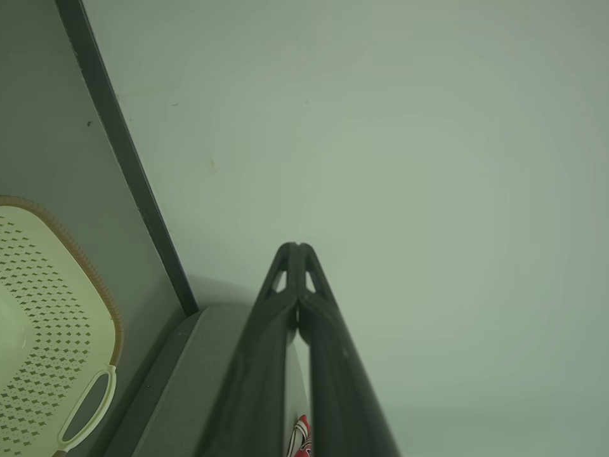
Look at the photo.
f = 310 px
How far is the spot at pixel column 502, row 144 from where the picture was taken?
a. 0.988 m
b. 0.158 m
c. 0.536 m
d. 0.291 m
Answer:
c. 0.536 m
Give me the difference in range between the spot at pixel column 98, row 249 and the spot at pixel column 579, row 92, the first being farther.
a. 0.083 m
b. 0.119 m
Answer:
b. 0.119 m
Distance of the spot at pixel column 177, row 308 from the lens?
a. 0.432 m
b. 1.691 m
c. 0.218 m
d. 0.855 m
Answer:
d. 0.855 m
Measure the straight-line distance from the spot at pixel column 502, row 144 to the spot at pixel column 6, row 17.
a. 0.501 m
b. 0.826 m
Answer:
b. 0.826 m
Compute the depth of the spot at pixel column 106, row 310 in camera coordinates.
a. 0.429 m
b. 0.045 m
c. 0.202 m
d. 0.095 m
Answer:
a. 0.429 m
